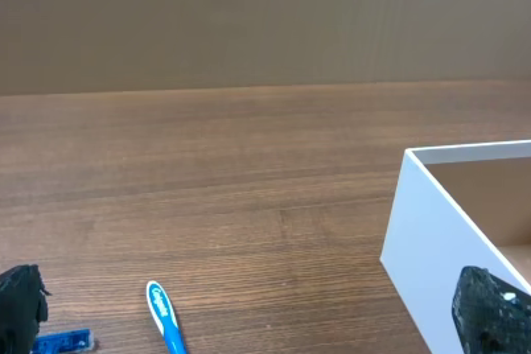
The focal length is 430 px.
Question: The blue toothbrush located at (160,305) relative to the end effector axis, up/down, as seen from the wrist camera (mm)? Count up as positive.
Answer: -153

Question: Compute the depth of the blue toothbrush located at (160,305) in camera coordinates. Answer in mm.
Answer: 283

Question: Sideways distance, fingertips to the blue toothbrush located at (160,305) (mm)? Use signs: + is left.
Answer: +59

